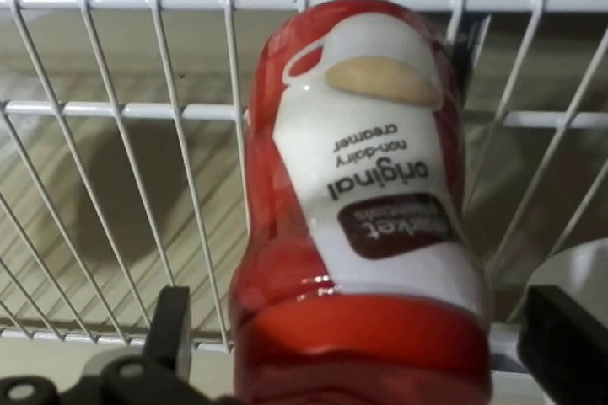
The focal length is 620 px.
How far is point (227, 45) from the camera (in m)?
0.225
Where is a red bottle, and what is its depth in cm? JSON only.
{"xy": [361, 295], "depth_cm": 14.0}
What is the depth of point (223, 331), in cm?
43.1
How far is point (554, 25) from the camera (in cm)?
20.6
